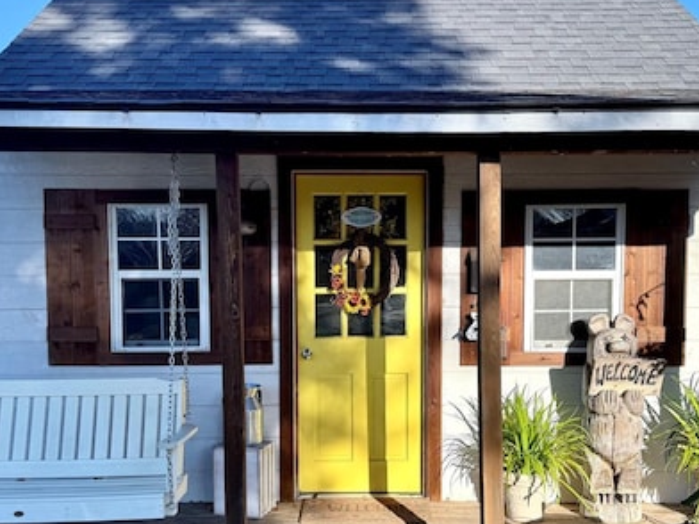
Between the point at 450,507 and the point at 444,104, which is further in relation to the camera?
the point at 450,507

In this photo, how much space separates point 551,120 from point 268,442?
2648mm

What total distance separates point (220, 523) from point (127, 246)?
1906 mm

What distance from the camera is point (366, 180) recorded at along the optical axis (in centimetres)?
459

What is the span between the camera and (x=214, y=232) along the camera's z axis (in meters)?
4.55

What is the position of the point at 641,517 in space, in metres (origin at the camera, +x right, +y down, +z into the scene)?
(1.85, 1.62, 4.16)

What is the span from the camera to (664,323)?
449cm

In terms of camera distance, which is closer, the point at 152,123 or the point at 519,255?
the point at 152,123

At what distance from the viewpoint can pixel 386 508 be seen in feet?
14.2

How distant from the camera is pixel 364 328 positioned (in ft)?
15.0

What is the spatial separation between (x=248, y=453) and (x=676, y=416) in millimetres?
2642

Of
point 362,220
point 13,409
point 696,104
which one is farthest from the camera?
point 362,220

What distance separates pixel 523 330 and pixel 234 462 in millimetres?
2233

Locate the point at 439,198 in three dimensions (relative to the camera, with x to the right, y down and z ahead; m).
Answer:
(0.60, -0.41, 4.53)

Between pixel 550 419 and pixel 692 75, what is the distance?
246cm

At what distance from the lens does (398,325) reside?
4.59m

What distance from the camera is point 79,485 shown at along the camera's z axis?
3342 millimetres

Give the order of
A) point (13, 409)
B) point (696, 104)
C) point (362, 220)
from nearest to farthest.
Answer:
point (696, 104) → point (13, 409) → point (362, 220)

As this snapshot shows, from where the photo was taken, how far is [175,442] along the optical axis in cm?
332

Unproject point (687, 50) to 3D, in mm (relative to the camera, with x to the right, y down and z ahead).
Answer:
(2391, -1486, 4896)

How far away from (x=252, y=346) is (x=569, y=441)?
215 cm

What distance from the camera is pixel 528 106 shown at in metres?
3.01

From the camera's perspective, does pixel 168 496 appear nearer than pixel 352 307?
Yes
